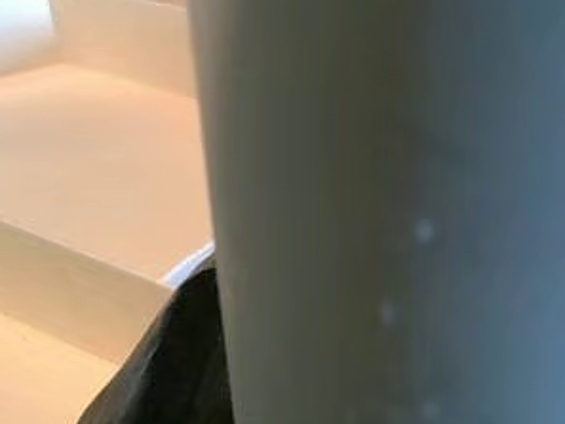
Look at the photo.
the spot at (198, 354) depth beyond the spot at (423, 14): 0.023 meters
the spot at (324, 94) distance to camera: 0.052 meters
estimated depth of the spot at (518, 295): 0.053 meters
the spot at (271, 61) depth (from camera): 0.054 meters
